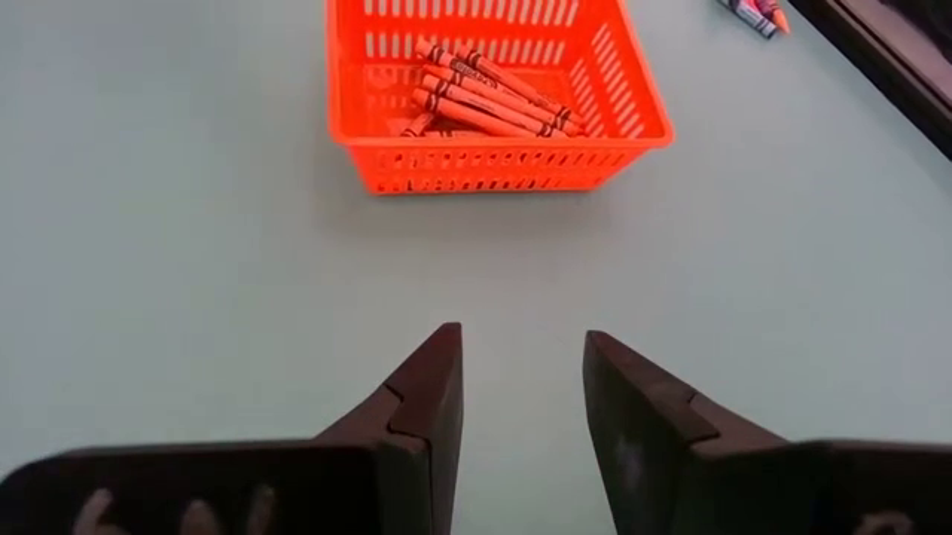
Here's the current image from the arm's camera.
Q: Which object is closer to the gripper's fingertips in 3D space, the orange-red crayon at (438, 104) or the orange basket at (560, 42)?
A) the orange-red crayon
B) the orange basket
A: A
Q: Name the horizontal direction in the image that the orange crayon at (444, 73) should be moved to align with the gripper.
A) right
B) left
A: A
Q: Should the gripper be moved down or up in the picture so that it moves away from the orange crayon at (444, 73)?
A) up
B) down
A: B
